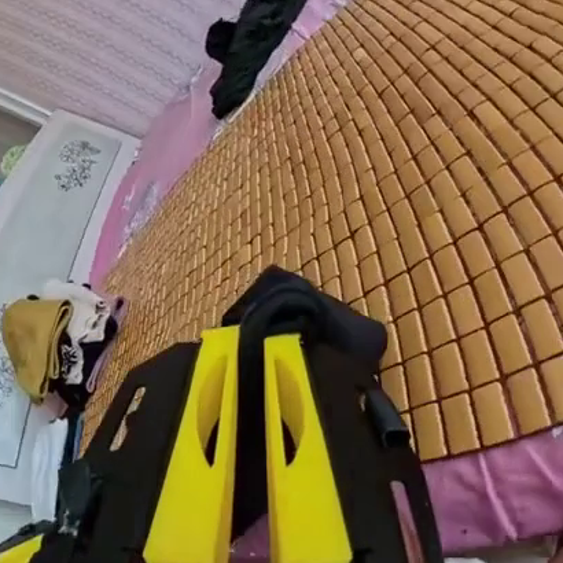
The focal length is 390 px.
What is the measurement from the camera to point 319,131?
0.571 m

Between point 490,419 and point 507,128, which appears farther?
point 507,128

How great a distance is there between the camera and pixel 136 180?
154.9 cm

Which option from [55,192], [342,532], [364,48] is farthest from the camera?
[55,192]

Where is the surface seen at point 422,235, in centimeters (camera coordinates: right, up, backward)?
(13.2, 4.5, -35.3)

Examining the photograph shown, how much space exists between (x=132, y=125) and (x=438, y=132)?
6.069 feet

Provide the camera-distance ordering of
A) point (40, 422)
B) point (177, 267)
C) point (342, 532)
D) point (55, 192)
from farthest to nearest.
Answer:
point (55, 192)
point (40, 422)
point (177, 267)
point (342, 532)

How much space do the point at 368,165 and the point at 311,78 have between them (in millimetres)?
330

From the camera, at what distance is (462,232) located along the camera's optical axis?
318 millimetres

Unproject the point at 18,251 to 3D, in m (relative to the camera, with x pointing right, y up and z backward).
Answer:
(-1.000, 0.139, -1.273)

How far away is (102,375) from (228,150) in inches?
24.66

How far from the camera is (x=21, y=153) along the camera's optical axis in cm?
160.5

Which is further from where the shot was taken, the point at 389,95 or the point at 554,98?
the point at 389,95

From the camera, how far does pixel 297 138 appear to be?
0.616 m

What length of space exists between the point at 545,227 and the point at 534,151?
0.253 ft

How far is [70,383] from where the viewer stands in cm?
85.4

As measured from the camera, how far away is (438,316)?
0.302 meters

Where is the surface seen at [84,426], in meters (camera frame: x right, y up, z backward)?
(-0.508, -0.366, -0.868)

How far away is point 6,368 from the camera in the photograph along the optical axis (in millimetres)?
1066

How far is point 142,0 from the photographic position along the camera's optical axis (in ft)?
4.696

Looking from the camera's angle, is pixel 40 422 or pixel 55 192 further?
pixel 55 192

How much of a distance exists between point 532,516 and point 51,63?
2.238 m

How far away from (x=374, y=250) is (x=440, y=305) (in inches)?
4.03
